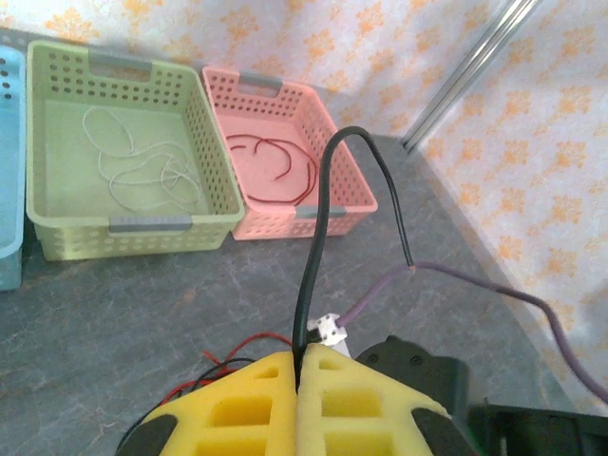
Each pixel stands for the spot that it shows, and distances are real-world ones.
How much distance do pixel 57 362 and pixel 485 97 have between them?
2.742 ft

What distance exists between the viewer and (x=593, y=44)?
605 mm

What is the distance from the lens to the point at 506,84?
724 mm

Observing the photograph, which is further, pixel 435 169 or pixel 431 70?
pixel 435 169

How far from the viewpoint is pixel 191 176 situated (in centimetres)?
54.0

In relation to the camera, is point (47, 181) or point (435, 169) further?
point (435, 169)

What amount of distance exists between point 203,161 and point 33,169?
0.218 m

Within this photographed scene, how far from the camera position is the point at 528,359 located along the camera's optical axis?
613 mm

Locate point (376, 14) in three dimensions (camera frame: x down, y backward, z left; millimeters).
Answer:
(-357, -619, -129)

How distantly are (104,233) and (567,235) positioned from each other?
0.720 meters

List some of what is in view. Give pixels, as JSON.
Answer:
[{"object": "dark red cable", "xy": [310, 183]}, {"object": "pale thin cable", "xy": [142, 171]}, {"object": "black cable", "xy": [318, 218]}]

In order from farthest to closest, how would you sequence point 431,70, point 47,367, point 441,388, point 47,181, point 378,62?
point 431,70
point 378,62
point 47,181
point 47,367
point 441,388

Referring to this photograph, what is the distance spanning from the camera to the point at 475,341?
587 mm

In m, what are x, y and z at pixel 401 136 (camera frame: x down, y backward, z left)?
(-0.226, -0.910, -0.249)

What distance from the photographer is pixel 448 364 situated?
204 mm

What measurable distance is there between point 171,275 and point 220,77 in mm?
341

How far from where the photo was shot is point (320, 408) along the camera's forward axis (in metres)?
0.064

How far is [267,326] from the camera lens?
1.486 feet
